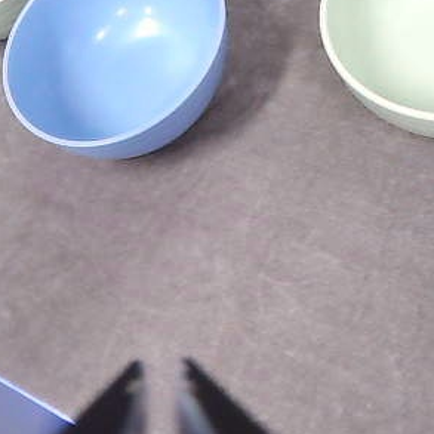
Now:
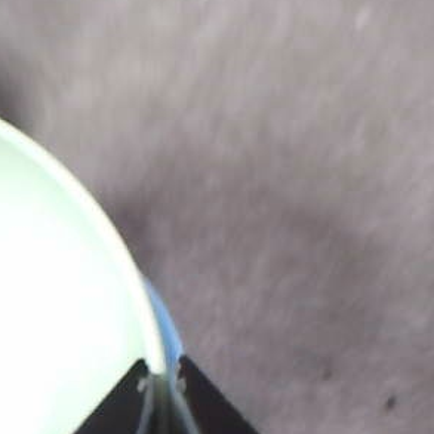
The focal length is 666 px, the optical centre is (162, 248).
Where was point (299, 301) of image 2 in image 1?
[312, 5]
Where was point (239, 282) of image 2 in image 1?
[274, 0]
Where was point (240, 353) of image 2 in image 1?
[272, 39]
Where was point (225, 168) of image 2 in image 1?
out of view
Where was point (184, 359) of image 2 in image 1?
on the gripper
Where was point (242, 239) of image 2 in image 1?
out of view
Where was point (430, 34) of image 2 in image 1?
out of view
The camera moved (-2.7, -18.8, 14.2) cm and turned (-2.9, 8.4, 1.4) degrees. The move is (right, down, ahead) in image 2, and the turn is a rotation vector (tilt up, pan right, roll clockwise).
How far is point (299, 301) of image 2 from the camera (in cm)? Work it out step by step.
Same point in image 1: (312, 5)
Lens distortion: small
Without the rotation = (312, 5) rotated by (2.9, -8.4, -1.4) degrees = (208, -31)
Parallax in y = -31 − 301 = -332 px
Pixels from centre = -31 − 248 = -279 px
Depth = (focal length × move down − pixels from centre × move ahead) / parallax = (666 × (-18.8) − (-279) × 14.2) / (-332) = (-12520.8 − (-3961.8)) / (-332) = -8559 / (-332) = 25.8 cm
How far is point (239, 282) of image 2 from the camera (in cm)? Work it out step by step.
Same point in image 1: (274, 0)
Lens distortion: small
Without the rotation = (274, 0) rotated by (2.9, -8.4, -1.4) degrees = (170, -37)
Parallax in y = -37 − 282 = -319 px
Pixels from centre = -37 − 248 = -285 px
Depth = (focal length × move down − pixels from centre × move ahead) / parallax = (666 × (-18.8) − (-285) × 14.2) / (-319) = (-12520.8 − (-4047)) / (-319) = -8473.8 / (-319) = 26.6 cm
